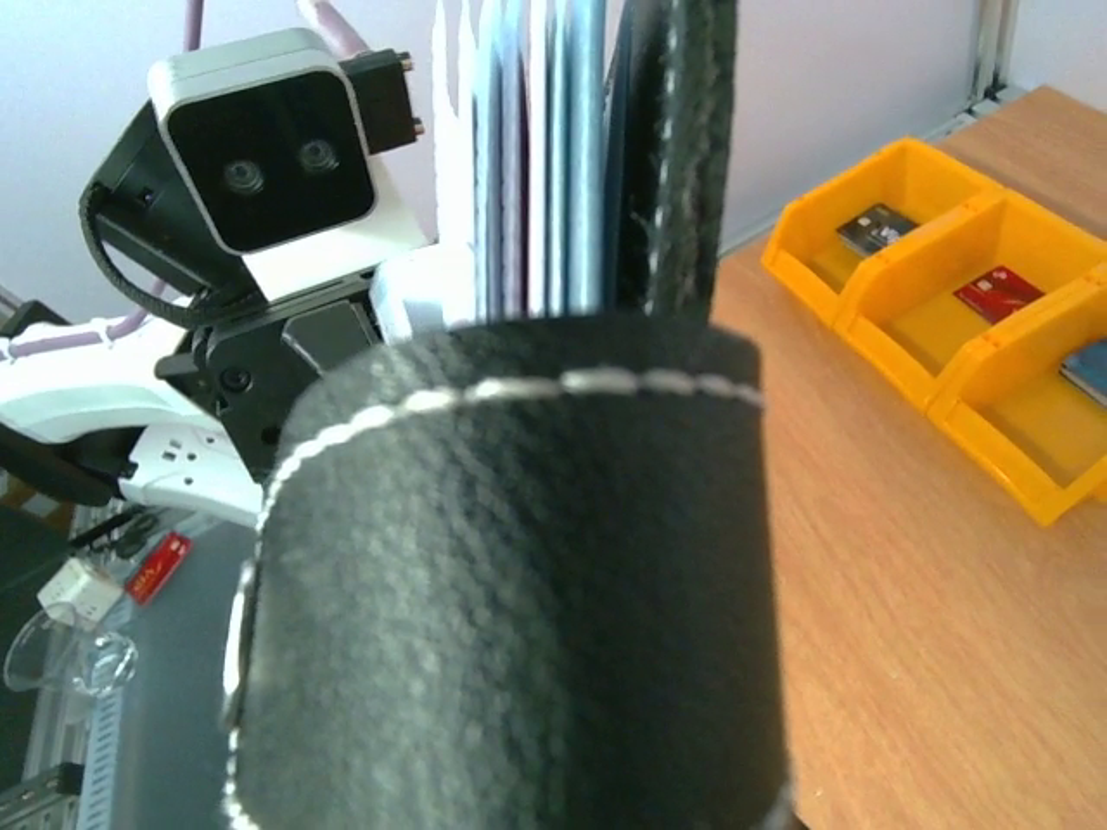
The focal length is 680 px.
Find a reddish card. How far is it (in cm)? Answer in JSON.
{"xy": [1000, 293], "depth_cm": 61.4}
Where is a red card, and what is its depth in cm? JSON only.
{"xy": [159, 566], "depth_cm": 82.5}
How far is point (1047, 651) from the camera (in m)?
0.46
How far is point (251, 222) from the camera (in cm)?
16.8
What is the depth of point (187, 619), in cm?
76.8
